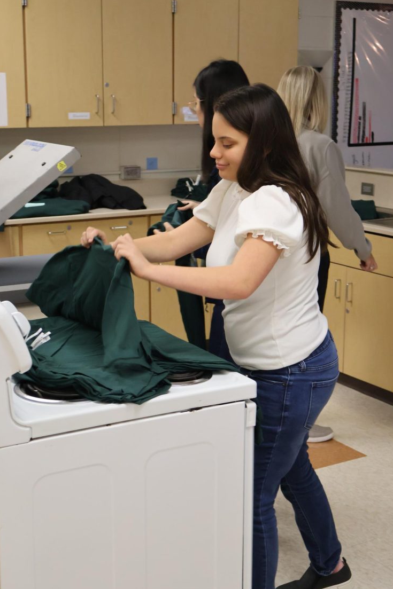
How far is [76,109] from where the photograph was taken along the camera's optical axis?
434cm

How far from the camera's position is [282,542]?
2572 millimetres

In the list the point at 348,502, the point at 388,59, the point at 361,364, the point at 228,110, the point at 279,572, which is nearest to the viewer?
the point at 228,110

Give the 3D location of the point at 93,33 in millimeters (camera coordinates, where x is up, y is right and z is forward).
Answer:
(1530, -602, 4282)

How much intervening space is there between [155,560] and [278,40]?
4072mm

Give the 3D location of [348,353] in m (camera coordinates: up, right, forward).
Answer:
(-0.32, 0.82, 3.94)

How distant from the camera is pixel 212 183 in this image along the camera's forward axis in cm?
238

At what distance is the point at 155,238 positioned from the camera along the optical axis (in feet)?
6.19

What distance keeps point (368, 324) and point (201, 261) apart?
5.11 feet

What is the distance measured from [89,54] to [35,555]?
11.4 ft

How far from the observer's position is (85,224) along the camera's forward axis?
4.22m

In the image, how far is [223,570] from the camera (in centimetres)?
160

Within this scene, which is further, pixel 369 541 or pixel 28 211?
pixel 28 211

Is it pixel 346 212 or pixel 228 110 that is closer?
pixel 228 110

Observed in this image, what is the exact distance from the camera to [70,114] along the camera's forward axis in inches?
171

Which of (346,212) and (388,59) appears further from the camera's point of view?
(388,59)

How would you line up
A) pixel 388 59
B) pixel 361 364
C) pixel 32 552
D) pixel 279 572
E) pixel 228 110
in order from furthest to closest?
pixel 388 59
pixel 361 364
pixel 279 572
pixel 228 110
pixel 32 552

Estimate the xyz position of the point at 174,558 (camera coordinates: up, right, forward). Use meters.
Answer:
(-0.56, -0.05, 1.54)

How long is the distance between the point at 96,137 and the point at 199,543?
370 centimetres

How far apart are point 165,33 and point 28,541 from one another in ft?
12.2

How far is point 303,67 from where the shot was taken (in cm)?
272

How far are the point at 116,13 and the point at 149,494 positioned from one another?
3.53m

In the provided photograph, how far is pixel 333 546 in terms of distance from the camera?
7.13ft
